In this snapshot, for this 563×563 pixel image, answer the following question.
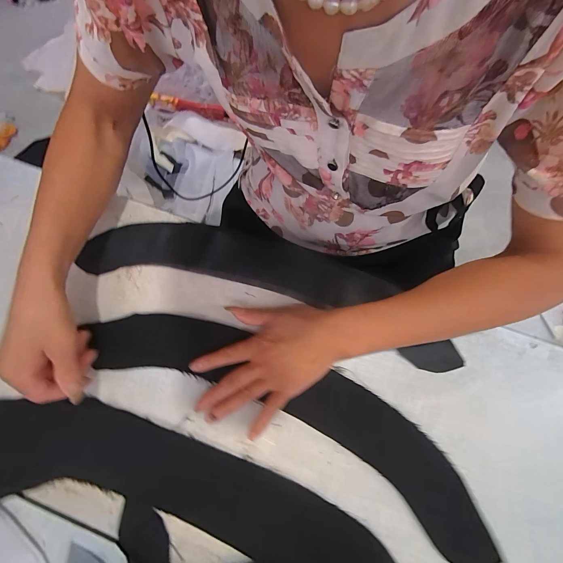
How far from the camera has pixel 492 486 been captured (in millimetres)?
293

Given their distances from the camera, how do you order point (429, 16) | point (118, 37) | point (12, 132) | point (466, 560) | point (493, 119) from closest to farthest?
point (429, 16), point (493, 119), point (118, 37), point (466, 560), point (12, 132)

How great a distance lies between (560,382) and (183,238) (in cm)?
45.0

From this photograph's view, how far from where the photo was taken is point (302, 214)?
15.34 inches

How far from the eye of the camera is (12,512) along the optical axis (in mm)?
295

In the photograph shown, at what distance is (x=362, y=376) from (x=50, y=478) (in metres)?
0.346

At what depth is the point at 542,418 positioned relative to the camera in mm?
308

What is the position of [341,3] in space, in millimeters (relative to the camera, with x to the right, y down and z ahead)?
(32, -149, 157)

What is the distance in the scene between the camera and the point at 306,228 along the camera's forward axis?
0.409m

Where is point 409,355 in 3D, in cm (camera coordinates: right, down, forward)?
(14.0, 8.1, 32.0)

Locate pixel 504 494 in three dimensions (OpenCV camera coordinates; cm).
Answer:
(22.1, 21.0, 29.1)

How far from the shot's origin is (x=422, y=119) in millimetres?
200

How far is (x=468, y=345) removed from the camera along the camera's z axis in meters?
0.325

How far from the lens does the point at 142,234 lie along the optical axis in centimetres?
35.7

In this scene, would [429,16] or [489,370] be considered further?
[489,370]

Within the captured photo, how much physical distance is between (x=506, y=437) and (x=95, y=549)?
1.411 ft

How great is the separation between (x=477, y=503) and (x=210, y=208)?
28.91 inches

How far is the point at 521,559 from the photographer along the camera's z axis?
0.920ft

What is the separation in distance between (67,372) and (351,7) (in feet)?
1.171

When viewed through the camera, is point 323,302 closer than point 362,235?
Yes

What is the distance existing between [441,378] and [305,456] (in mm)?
166

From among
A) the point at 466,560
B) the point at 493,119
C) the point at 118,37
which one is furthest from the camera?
the point at 466,560
